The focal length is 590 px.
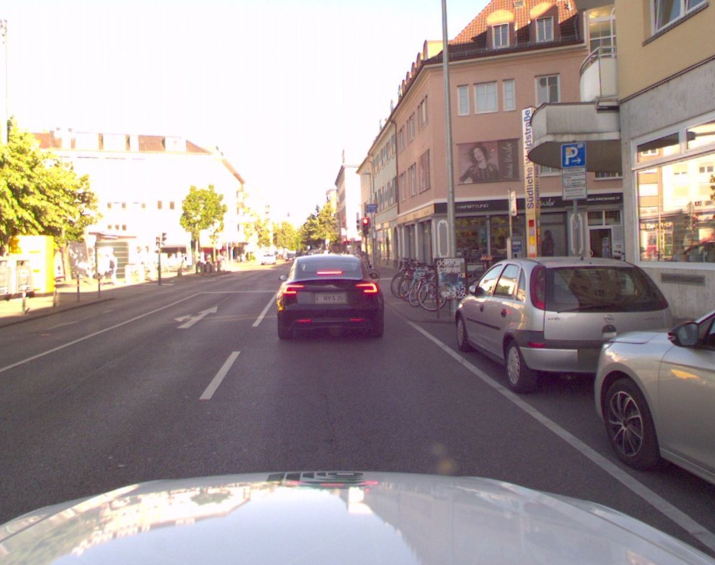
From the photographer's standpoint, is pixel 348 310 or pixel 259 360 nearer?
pixel 259 360

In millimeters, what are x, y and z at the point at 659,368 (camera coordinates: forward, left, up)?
(4021, -1919, -537)

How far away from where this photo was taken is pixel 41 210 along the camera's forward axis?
23.6 metres

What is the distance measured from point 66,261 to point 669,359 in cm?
3869

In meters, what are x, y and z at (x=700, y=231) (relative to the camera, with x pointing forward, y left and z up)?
(11.10, -6.07, 0.94)

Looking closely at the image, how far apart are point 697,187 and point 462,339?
723 centimetres

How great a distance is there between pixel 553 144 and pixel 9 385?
1174 cm

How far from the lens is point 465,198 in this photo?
31.1 metres

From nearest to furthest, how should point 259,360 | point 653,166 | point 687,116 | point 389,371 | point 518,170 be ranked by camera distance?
1. point 389,371
2. point 259,360
3. point 687,116
4. point 653,166
5. point 518,170

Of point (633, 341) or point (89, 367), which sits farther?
point (89, 367)

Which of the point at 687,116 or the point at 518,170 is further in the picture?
the point at 518,170

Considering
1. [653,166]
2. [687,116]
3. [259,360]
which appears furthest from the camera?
[653,166]

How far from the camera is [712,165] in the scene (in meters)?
12.8

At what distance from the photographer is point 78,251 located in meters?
44.0

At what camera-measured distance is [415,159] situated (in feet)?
120

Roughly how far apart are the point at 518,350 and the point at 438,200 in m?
25.6

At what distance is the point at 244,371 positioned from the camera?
7587mm

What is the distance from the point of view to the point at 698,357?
366cm

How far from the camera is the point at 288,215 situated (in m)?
68.1

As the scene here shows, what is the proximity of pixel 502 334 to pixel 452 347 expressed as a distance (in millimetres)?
2399

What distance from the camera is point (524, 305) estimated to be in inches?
251

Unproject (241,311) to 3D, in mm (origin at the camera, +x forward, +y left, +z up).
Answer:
(15112, 3047, -719)

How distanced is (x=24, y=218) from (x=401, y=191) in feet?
86.4
